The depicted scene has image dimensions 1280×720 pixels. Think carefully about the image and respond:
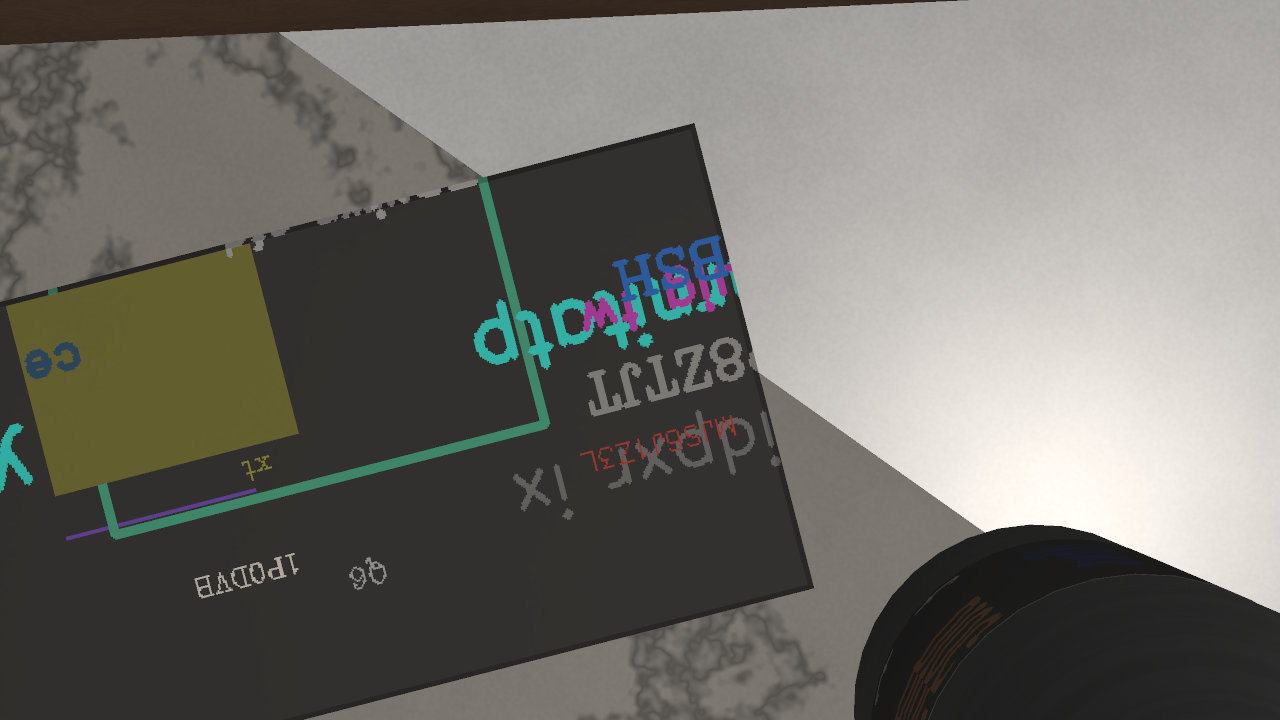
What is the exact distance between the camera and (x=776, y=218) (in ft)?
1.775

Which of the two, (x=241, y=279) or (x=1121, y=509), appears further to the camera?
(x=1121, y=509)

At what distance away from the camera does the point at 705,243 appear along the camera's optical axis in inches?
18.38

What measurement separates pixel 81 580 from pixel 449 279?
67 mm

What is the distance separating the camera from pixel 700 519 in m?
0.467

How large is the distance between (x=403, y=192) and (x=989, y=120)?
9.7 cm

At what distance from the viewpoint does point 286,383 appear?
46.7cm

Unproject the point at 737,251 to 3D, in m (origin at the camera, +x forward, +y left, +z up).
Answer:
(0.541, -0.016, 0.018)

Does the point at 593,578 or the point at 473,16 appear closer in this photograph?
the point at 593,578

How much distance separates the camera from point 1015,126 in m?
0.541

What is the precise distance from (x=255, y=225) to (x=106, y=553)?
0.092 m

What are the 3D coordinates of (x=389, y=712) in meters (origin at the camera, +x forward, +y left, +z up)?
(0.545, 0.041, -0.058)

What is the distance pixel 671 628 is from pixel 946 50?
4.14 inches

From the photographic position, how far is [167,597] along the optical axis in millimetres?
467

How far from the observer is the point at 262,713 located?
46.7cm

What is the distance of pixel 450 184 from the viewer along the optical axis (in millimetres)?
544

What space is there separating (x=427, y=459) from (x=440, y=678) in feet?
0.102

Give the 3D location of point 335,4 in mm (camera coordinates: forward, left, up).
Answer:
(502, 46, 54)

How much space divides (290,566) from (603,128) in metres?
0.109

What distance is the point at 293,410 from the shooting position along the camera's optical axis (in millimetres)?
467
